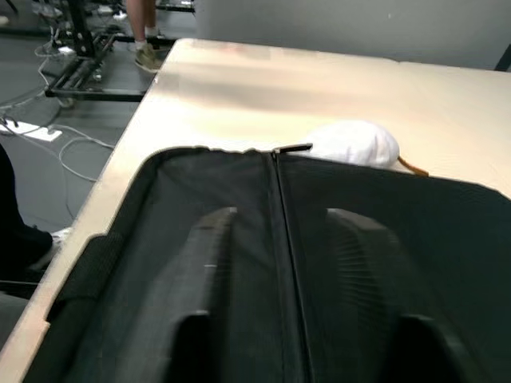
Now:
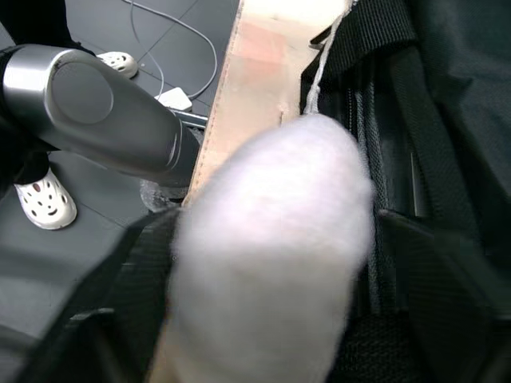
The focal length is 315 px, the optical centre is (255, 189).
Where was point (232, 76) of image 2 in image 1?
[29, 346]
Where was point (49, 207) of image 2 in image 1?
out of view
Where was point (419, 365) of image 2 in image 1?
on the gripper
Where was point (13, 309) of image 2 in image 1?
out of view
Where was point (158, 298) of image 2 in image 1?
on the gripper
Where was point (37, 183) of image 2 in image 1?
out of view
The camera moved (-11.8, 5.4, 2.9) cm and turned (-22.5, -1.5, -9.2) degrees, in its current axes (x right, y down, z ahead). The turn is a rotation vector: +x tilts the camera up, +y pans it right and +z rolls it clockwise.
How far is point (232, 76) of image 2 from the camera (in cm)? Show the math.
Match in image 1: (29, 346)
Lens distortion: small
With the camera's turn undone = (29, 346) rotated by (22.5, 1.5, 9.2) degrees = (49, 178)
Parallax in x = 49 - 232 = -183 px
Pixels from centre = 49 - 255 = -206 px
Depth = (focal length * move right - pixels from centre * move ahead) / parallax = (315 * (-11.8) - (-206) * 2.9) / (-183) = (-3717 - (-597.4)) / (-183) = -3119.6 / (-183) = 17.0 cm
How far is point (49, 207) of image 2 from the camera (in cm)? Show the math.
Match in image 1: out of view, so can't triangulate
Estimated depth ~ 71.2 cm
